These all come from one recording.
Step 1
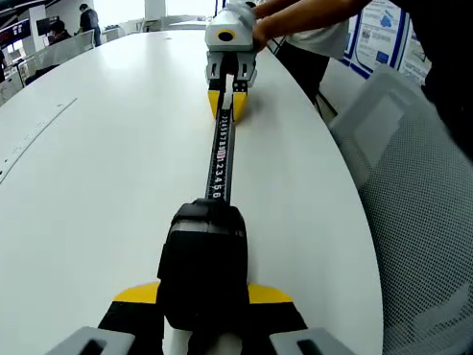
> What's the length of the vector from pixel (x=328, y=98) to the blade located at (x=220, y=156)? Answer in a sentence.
A string stretched from pixel (x=328, y=98) to the blade located at (x=220, y=156) would measure 2691 mm.
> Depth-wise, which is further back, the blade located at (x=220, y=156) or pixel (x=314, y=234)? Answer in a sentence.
Of the blade located at (x=220, y=156) and pixel (x=314, y=234), the one sitting further away is the blade located at (x=220, y=156).
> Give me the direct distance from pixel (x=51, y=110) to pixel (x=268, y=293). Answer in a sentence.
Measured in 3D, the distance from pixel (x=51, y=110) to pixel (x=268, y=293) is 566 mm.
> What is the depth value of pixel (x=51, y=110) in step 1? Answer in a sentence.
As far as I can tell, pixel (x=51, y=110) in step 1 is 321 mm from the camera.
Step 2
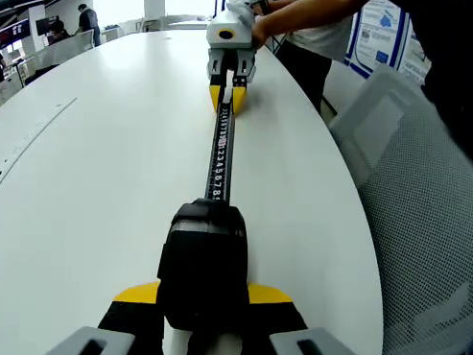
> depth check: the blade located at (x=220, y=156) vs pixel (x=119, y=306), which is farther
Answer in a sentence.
Depth comparison of the blade located at (x=220, y=156) and pixel (x=119, y=306): the farther is the blade located at (x=220, y=156).
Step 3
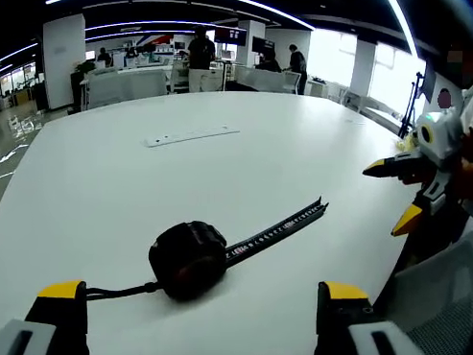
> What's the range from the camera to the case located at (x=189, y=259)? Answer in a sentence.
The case located at (x=189, y=259) has a depth from the camera of 178 mm.
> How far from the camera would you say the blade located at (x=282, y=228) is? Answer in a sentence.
The estimated depth of the blade located at (x=282, y=228) from the camera is 316 mm.
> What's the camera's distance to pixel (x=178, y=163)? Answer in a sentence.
The camera's distance to pixel (x=178, y=163) comes out to 450 mm.
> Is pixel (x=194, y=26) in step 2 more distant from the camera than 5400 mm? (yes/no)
No.
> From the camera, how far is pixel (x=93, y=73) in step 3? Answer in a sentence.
Pixel (x=93, y=73) in step 3 has a depth from the camera of 2155 mm.
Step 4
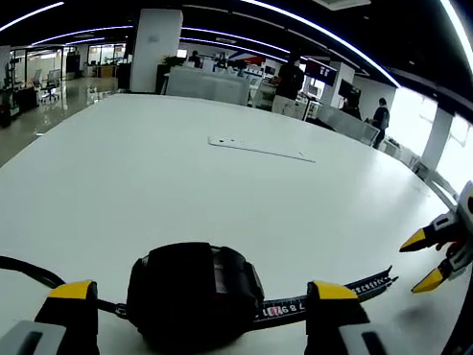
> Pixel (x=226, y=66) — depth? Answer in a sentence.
The depth at pixel (x=226, y=66) is 5351 mm.
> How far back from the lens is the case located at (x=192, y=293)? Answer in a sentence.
The image puts the case located at (x=192, y=293) at a depth of 84 mm.
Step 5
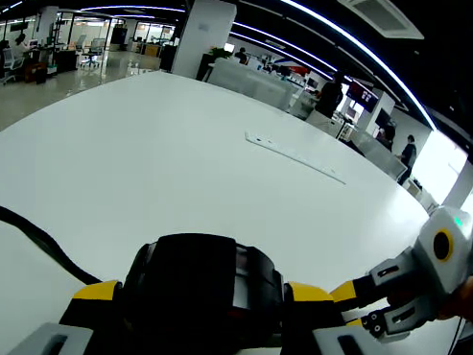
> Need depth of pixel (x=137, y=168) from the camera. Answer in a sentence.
In camera coordinates, pixel (x=137, y=168) has a depth of 233 mm.
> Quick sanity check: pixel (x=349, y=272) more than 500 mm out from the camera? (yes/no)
No.
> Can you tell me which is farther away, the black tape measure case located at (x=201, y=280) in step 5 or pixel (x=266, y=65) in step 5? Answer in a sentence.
Comparing the black tape measure case located at (x=201, y=280) in step 5 with pixel (x=266, y=65) in step 5, the object at greater depth is pixel (x=266, y=65) in step 5.
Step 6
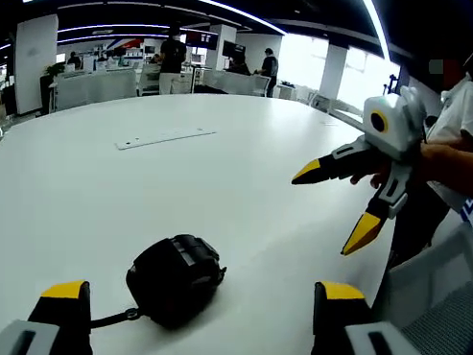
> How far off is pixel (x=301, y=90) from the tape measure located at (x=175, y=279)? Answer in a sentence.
The Euclidean distance from the tape measure located at (x=175, y=279) to pixel (x=301, y=90) measures 6312 mm.
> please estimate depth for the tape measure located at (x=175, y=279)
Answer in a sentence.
The range from the camera to the tape measure located at (x=175, y=279) is 132 mm.
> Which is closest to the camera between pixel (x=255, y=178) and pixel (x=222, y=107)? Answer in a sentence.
Of pixel (x=222, y=107) and pixel (x=255, y=178), the one nearer the lens is pixel (x=255, y=178).
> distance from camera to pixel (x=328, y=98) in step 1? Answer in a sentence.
Relative to the camera, pixel (x=328, y=98) in step 1 sits at a depth of 2385 mm.
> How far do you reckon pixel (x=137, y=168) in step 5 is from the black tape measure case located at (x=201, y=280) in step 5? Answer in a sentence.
In the real scene, pixel (x=137, y=168) in step 5 and the black tape measure case located at (x=201, y=280) in step 5 are separated by 205 mm, point to point.
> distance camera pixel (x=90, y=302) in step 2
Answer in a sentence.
Pixel (x=90, y=302) in step 2 sits 115 mm from the camera.
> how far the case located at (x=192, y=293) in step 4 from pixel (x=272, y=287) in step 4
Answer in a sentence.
Going straight from the case located at (x=192, y=293) in step 4 to pixel (x=272, y=287) in step 4 covers 126 mm.
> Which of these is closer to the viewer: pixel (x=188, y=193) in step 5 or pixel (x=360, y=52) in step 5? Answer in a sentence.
From the camera's viewpoint, the closer of pixel (x=188, y=193) in step 5 and pixel (x=360, y=52) in step 5 is pixel (x=188, y=193) in step 5.
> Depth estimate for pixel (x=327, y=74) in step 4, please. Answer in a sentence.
Pixel (x=327, y=74) in step 4 lies at roughly 3259 mm from the camera.
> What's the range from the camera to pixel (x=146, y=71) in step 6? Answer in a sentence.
Looking through the camera, pixel (x=146, y=71) in step 6 is about 2712 mm away.
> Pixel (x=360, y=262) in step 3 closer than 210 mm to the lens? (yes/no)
No.
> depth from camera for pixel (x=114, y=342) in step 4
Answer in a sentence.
Measured from the camera, pixel (x=114, y=342) in step 4 is 94 mm away.
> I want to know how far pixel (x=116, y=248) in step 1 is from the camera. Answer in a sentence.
The depth of pixel (x=116, y=248) in step 1 is 157 mm.
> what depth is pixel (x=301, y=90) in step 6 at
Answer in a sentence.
The range from the camera to pixel (x=301, y=90) in step 6 is 5476 mm.
